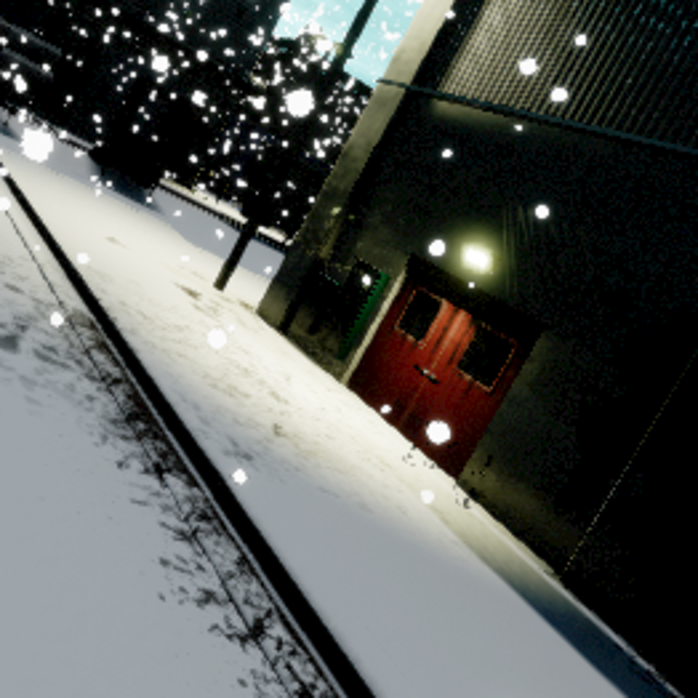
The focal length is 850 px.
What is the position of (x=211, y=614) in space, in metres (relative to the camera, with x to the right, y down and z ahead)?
(-0.91, 1.67, 5.59)

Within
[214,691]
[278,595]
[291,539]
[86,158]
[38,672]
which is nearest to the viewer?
[38,672]

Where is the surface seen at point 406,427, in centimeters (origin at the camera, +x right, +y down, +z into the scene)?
(73, 108, 1276)

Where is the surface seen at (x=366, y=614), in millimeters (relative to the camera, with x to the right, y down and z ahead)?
(67, 1811, 6276)

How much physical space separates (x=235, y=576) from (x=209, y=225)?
2702 cm

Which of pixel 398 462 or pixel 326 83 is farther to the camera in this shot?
pixel 326 83

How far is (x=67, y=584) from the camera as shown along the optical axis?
4.91 metres

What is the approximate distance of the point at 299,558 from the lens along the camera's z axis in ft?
20.9

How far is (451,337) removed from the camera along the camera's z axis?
12.7m

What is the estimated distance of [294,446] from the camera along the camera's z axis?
918cm

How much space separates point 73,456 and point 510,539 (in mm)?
5754

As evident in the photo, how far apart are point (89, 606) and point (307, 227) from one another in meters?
11.5

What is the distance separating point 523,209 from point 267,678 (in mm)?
8484

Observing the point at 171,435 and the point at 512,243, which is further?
the point at 512,243

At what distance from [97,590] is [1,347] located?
3.61 metres

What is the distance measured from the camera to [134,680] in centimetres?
449

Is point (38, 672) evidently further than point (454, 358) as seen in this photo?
No

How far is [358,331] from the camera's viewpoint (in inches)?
549

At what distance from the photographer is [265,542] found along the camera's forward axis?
21.3 ft

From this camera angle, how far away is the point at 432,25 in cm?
1481

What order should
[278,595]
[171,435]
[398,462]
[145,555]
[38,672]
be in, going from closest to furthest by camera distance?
[38,672]
[145,555]
[278,595]
[171,435]
[398,462]

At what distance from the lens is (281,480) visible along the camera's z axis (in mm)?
7891

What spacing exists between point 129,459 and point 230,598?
1709 mm
